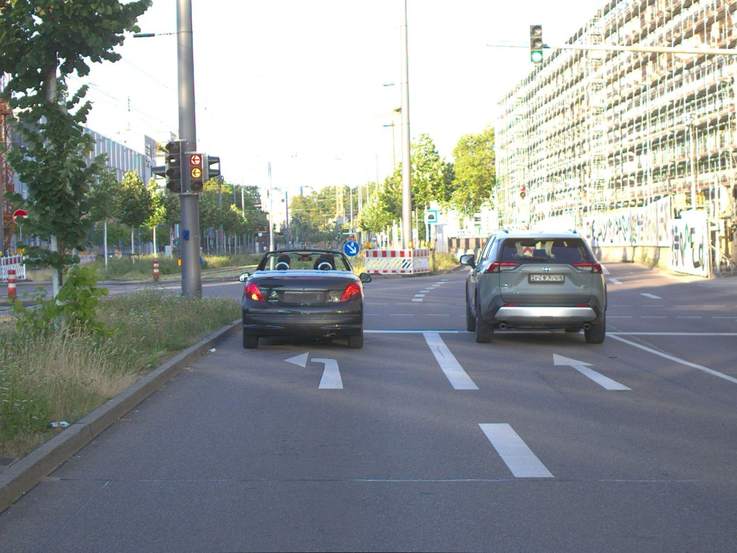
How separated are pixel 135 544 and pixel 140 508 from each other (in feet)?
3.70

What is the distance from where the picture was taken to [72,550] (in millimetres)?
7804

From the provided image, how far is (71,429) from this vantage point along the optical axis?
1151cm

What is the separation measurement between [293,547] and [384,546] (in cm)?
46

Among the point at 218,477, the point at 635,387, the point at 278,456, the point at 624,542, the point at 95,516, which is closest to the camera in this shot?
the point at 624,542

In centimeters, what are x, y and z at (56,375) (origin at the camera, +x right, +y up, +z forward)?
(-272, -86, 1373)

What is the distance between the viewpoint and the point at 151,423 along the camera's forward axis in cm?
1320

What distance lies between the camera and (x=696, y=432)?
12.8 m

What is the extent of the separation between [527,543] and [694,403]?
7393 millimetres

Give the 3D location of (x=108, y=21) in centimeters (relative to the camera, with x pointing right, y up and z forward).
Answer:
(-282, 274, 1702)

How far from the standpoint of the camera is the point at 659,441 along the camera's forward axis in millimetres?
12199

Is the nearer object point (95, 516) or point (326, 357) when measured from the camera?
point (95, 516)

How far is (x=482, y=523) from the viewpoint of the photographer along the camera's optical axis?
868 centimetres

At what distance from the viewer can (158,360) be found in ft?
57.3

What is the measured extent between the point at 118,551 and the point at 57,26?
10.9m

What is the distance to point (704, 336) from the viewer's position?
25208 millimetres

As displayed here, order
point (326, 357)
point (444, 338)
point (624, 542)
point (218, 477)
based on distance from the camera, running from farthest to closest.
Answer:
1. point (444, 338)
2. point (326, 357)
3. point (218, 477)
4. point (624, 542)

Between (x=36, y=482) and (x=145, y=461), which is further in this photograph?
(x=145, y=461)

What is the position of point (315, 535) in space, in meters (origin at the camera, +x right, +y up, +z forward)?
(-0.28, -1.34, 8.22)

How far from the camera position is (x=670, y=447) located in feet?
38.9

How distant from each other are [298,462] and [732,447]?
11.1 feet

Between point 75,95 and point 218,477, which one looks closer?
point 218,477

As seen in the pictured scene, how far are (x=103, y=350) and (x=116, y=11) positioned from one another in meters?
3.65
